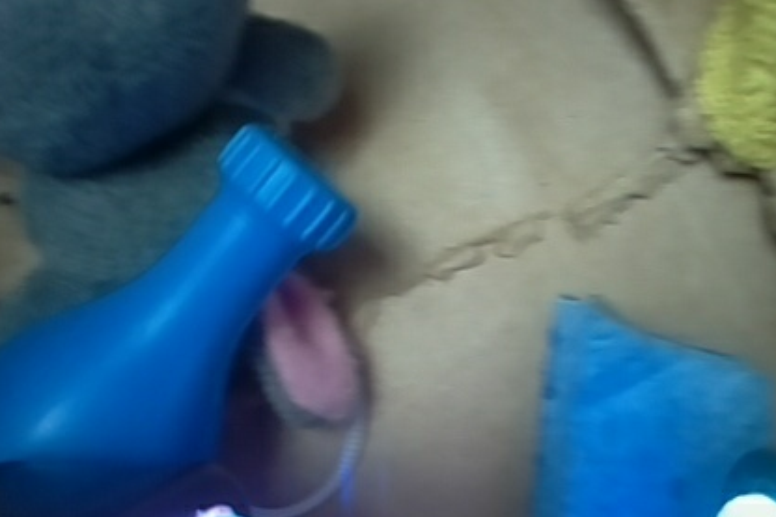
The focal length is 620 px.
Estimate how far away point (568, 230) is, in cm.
10.1
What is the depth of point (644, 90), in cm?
10.2
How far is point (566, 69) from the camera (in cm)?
10.3
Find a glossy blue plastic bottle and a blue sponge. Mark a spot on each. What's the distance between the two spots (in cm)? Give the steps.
Glossy blue plastic bottle: pixel (122, 377), depth ≈ 7.0 cm
Blue sponge: pixel (650, 419), depth ≈ 7.7 cm
Offset across the image ≈ 6.3 cm
Depth offset = 7.7 - 7.0 = 0.7 cm
Total distance = √(offset across the image² + depth offset²) = √(6.3² + 0.7²) = 6.3 cm
